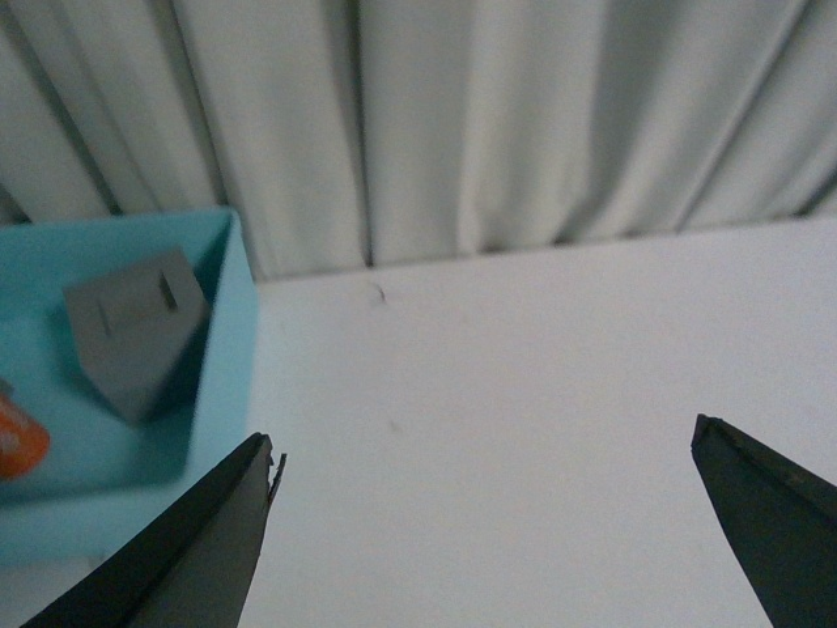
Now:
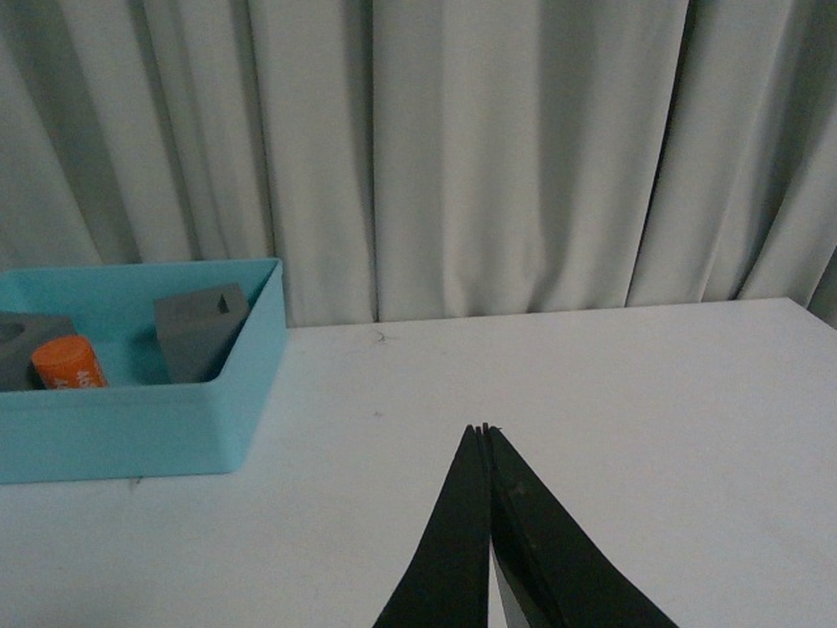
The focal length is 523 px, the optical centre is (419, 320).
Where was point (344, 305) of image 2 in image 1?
[327, 250]
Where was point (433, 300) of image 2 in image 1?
[442, 237]
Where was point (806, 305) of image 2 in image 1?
out of view
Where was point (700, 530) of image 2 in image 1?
hidden
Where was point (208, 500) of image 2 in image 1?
hidden
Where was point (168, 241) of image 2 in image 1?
[62, 191]
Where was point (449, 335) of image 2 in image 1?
[466, 287]
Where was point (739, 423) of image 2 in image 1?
[829, 414]
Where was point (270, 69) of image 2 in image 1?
out of view
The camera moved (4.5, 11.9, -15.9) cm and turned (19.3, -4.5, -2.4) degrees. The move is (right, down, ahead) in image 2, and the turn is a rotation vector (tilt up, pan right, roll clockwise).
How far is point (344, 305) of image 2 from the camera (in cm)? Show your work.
Match in image 1: (327, 250)
Lens distortion: small
Without the rotation = (327, 250) rotated by (-19.3, 4.5, 2.4) degrees = (368, 425)
Shift in y = 425 - 305 = 120 px
Pixels from centre = 425 - 320 = 105 px
Depth = (focal length * move down - pixels from centre * move ahead) / shift = (523 * 11.9 - 105 * (-15.9)) / 120 = (6223.7 - (-1669.5)) / 120 = 7893.2 / 120 = 65.8 cm
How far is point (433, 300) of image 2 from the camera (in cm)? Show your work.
Match in image 1: (442, 237)
Lens distortion: small
Without the rotation = (442, 237) rotated by (-19.3, 4.5, 2.4) degrees = (484, 417)
Shift in y = 417 - 300 = 117 px
Pixels from centre = 417 - 320 = 97 px
Depth = (focal length * move down - pixels from centre * move ahead) / shift = (523 * 11.9 - 97 * (-15.9)) / 117 = (6223.7 - (-1542.3)) / 117 = 7766 / 117 = 66.4 cm
